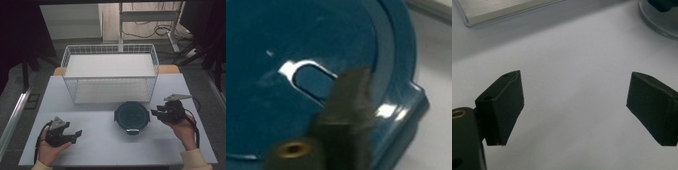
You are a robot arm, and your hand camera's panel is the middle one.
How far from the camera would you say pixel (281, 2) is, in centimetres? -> 20.2 centimetres
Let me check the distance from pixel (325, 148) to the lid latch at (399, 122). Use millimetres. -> 79 millimetres
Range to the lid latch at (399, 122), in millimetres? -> 150 millimetres
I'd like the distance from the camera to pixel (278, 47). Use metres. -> 0.189 metres
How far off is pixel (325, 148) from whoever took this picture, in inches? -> 3.0 inches
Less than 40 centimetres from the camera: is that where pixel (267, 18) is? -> yes
